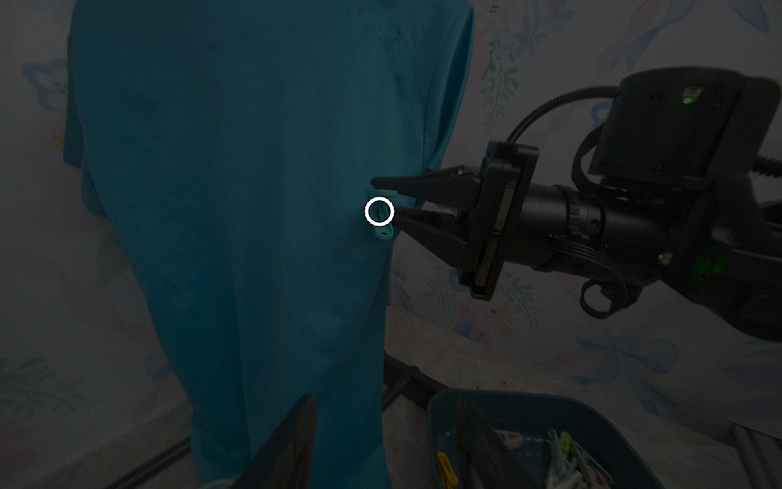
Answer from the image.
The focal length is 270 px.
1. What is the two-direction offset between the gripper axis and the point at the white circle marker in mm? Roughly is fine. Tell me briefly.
Just 4 mm left and 21 mm up.
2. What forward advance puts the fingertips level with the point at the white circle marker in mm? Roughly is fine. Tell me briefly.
About 127 mm along the axis.
